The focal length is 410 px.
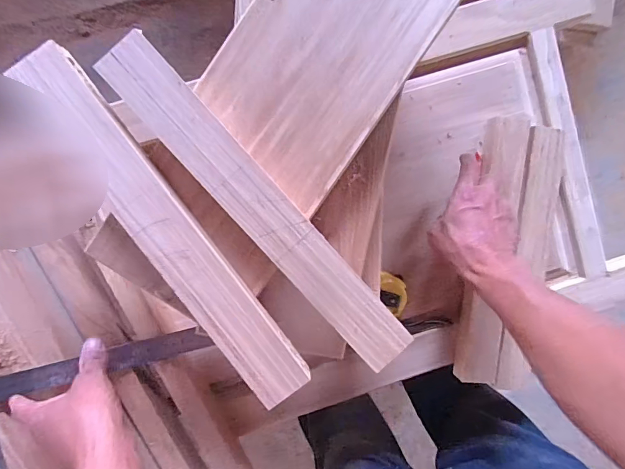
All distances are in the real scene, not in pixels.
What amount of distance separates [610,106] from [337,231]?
1314 mm

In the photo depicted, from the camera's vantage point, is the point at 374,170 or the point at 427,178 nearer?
the point at 374,170

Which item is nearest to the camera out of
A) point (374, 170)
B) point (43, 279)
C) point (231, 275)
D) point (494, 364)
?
point (231, 275)

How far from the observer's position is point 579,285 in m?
0.576

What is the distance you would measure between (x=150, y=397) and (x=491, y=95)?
1.914ft

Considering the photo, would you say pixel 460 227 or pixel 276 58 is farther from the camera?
pixel 460 227

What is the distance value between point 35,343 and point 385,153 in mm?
448

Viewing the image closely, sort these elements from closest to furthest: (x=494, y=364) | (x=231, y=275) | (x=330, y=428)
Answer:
(x=231, y=275)
(x=494, y=364)
(x=330, y=428)

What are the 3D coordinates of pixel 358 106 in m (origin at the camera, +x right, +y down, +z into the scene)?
(0.042, -0.117, 0.379)

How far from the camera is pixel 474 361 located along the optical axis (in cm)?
56.0

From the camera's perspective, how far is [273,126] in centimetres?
37.3

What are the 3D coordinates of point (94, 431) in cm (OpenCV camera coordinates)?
(-19.0, 17.2, 36.2)

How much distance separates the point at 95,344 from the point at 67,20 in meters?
0.963

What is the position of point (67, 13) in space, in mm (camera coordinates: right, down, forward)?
(-620, -559, 1049)

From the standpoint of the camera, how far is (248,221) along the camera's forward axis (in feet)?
1.157

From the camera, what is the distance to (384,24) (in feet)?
1.230

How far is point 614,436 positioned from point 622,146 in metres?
1.328

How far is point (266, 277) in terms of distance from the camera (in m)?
0.391

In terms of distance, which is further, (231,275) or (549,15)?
(549,15)

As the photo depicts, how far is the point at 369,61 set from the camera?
37.6cm

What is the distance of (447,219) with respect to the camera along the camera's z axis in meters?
0.461

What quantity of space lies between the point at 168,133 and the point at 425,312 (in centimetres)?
41.0

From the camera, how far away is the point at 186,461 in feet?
1.675
